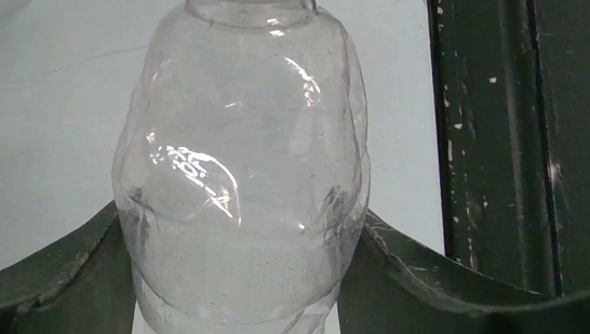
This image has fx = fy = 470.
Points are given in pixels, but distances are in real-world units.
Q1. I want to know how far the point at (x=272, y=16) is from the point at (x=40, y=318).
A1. 6.3 centimetres

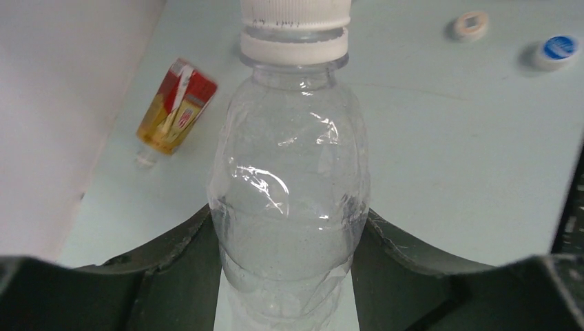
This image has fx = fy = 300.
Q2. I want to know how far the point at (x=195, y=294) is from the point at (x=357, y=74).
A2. 33.9 centimetres

